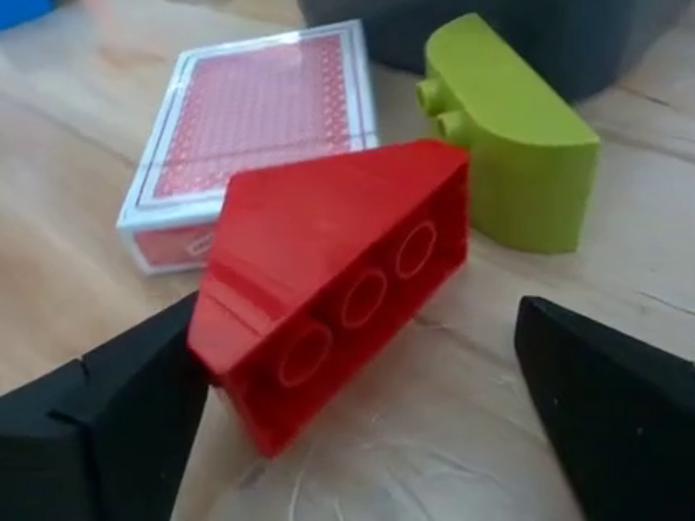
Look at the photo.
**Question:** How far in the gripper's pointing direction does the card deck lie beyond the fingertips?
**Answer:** 1.6 inches

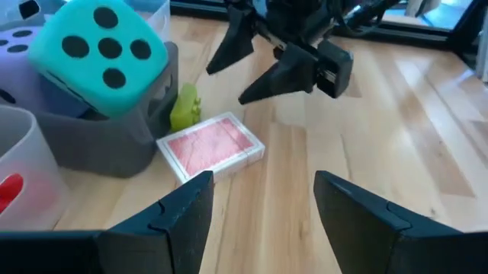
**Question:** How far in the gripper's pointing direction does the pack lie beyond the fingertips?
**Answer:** 5.4 inches

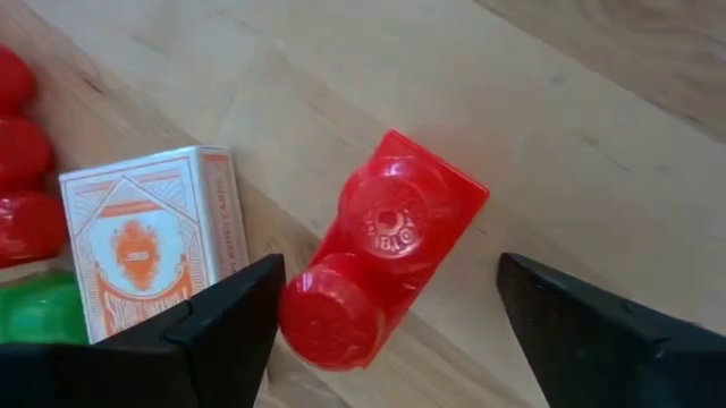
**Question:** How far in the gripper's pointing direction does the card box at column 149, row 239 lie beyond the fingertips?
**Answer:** 0.8 inches

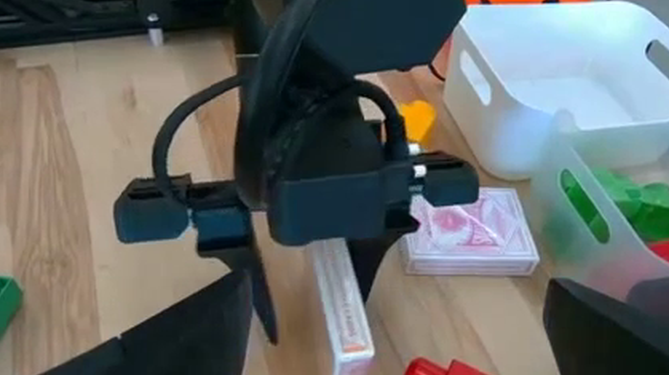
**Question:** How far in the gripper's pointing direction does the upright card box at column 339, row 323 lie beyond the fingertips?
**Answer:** 4.8 inches

